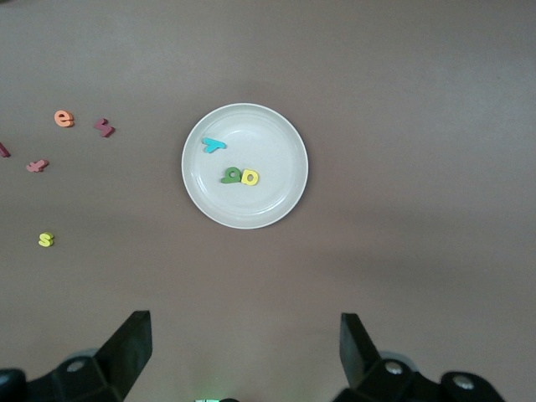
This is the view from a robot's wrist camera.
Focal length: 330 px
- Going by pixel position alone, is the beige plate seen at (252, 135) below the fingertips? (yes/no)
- no
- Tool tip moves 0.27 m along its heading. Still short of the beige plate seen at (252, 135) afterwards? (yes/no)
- yes
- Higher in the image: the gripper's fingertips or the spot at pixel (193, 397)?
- the gripper's fingertips
